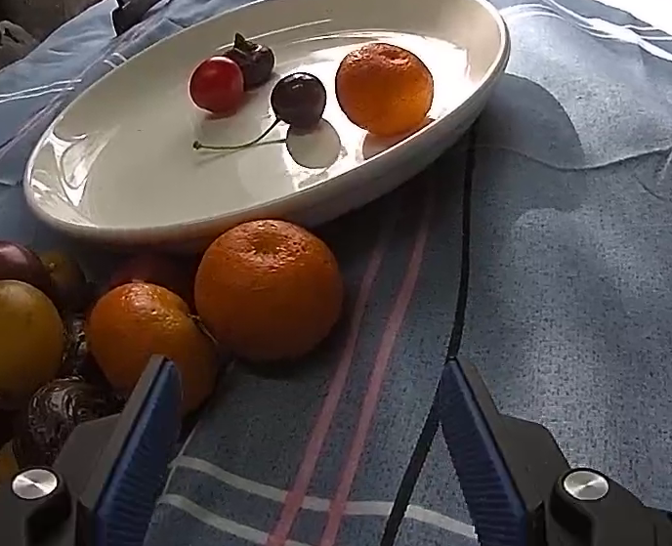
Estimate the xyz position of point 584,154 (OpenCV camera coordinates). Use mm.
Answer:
(101, -46, 226)

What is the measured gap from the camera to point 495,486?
0.087 meters

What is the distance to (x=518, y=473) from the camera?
0.278 feet

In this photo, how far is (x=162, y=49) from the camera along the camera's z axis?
380 millimetres

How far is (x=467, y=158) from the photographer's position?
239 millimetres

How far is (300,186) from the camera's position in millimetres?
255

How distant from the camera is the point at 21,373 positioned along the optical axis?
15.8 centimetres

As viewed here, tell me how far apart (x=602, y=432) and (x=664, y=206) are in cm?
9.4

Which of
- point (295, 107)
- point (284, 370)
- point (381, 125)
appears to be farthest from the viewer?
point (295, 107)

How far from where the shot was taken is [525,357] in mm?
162

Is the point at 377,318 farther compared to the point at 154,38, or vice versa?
the point at 154,38

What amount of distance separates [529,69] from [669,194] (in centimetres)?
12.2

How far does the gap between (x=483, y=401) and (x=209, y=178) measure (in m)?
0.209

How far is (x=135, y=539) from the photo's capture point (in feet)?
0.282

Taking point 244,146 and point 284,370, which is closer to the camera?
point 284,370

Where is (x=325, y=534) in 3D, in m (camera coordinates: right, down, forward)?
(-0.002, 0.066, 0.141)

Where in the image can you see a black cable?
(463, 237)

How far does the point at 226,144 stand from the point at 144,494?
0.767 feet
